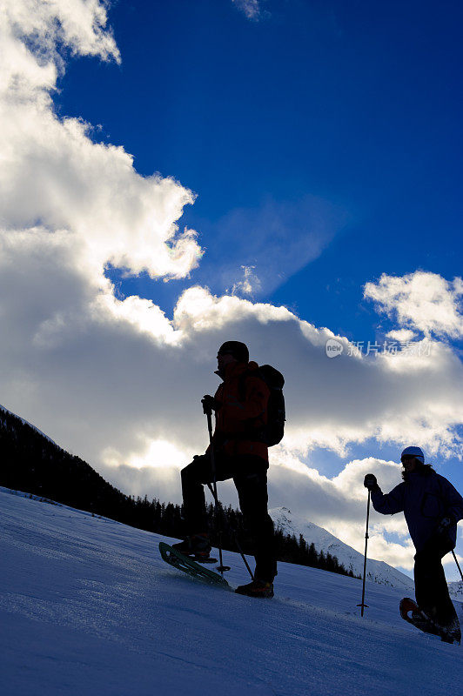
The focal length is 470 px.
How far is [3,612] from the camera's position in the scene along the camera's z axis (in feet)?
4.84

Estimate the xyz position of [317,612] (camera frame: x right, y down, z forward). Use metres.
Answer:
(0.60, 1.86, 3.29)

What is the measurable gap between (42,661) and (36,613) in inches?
16.6

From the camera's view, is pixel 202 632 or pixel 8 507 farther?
pixel 8 507

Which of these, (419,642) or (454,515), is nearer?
(419,642)

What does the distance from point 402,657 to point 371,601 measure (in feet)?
14.6

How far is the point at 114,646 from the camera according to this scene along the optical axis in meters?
1.41

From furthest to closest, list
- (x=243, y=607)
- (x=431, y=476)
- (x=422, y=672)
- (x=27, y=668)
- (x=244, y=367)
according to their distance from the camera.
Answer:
(x=431, y=476) > (x=244, y=367) > (x=243, y=607) > (x=422, y=672) > (x=27, y=668)

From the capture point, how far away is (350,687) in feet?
5.19

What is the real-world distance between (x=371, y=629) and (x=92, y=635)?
239 centimetres

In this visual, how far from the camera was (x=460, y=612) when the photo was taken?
6.79m

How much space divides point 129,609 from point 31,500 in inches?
236

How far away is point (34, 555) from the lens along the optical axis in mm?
2682

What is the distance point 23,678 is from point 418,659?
6.86ft

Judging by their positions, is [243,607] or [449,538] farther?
[449,538]

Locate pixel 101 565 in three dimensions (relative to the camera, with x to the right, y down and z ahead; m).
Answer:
(-0.82, 1.38, 2.97)

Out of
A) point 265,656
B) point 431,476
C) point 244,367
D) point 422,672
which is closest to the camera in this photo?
point 265,656

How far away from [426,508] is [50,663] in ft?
14.1

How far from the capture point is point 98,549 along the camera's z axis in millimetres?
3814

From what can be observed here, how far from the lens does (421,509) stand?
4.70 meters

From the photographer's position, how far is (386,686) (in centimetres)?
170

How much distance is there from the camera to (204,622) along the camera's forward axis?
2.03m

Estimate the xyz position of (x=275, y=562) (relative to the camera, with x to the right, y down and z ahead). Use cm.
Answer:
(35, 172, 376)
